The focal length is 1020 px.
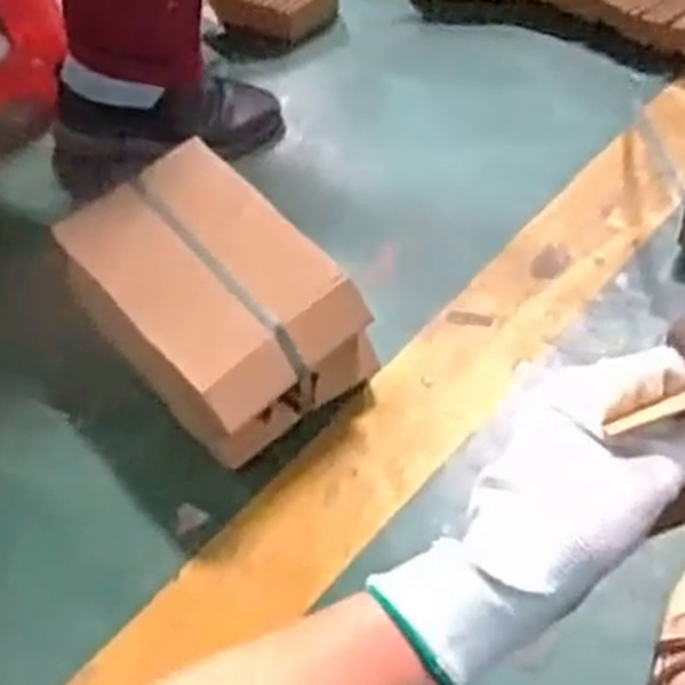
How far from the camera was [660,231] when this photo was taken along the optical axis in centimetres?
103.2

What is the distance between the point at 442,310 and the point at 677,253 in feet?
0.81

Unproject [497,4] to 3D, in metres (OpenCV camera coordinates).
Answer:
(0.188, -0.412, 1.243)

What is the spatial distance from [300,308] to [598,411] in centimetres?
49.7

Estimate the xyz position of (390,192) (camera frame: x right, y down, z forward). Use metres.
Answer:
(0.054, -0.166, 1.133)

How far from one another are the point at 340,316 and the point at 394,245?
23.6 cm

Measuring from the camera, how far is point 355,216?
3.654 feet

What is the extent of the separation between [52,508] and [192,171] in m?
0.33

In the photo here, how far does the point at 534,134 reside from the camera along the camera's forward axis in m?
1.13

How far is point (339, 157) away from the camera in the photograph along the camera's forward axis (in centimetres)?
115.7

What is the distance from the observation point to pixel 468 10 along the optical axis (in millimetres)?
1260

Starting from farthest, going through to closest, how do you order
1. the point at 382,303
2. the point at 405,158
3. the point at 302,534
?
the point at 405,158, the point at 382,303, the point at 302,534

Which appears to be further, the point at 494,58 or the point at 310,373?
the point at 494,58

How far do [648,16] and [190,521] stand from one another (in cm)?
77.6

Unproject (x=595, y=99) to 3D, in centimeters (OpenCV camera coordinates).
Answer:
(27.9, -26.8, 112.1)

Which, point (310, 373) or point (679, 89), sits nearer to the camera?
point (310, 373)

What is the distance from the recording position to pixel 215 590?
2.789 ft

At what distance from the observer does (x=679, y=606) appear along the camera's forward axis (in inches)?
30.90

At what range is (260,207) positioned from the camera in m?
0.91

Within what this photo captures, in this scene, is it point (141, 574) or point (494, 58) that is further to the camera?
point (494, 58)

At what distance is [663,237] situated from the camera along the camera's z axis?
1031 millimetres

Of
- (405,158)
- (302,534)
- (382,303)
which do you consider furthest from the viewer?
(405,158)

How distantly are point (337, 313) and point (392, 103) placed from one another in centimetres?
39.3
